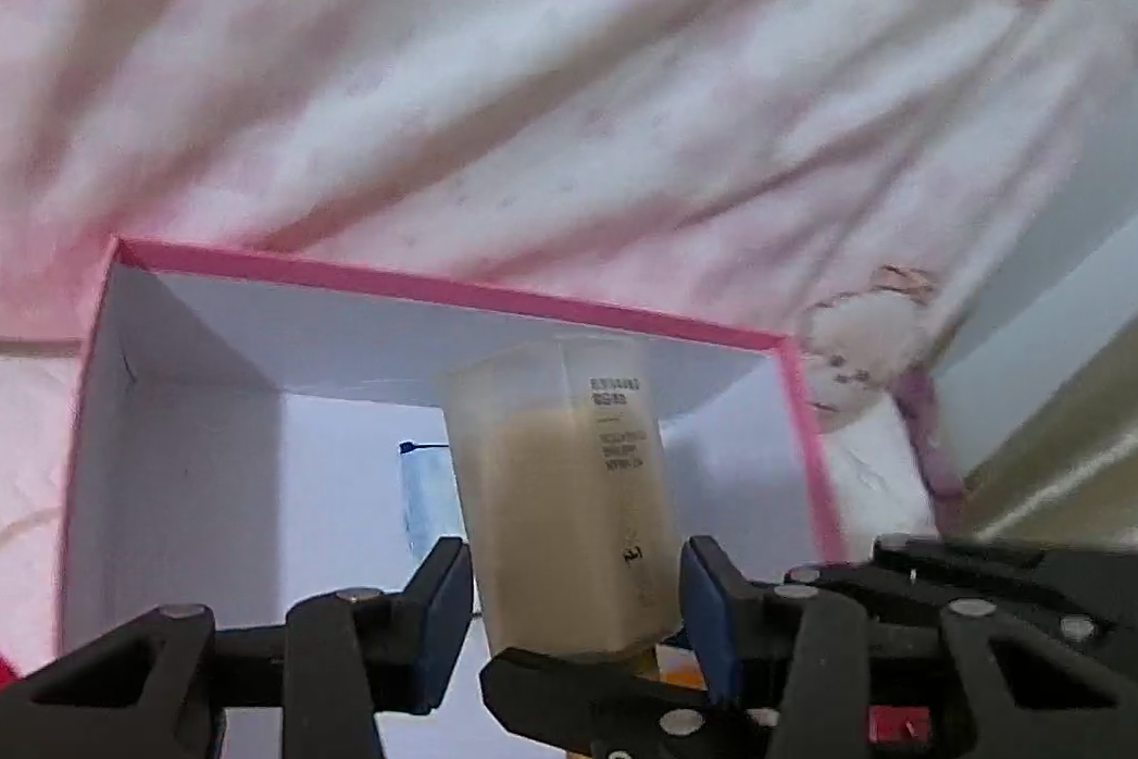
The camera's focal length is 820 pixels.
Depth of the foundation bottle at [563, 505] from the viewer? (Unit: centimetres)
14.9cm, roughly.
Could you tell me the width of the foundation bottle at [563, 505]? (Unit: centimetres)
Something like 4.0cm.
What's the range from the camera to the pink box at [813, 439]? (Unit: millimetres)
Its depth is about 340mm.
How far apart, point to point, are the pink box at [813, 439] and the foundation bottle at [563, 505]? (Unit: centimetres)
Close to 22.0cm.
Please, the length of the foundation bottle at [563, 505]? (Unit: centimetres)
6.0cm end to end.
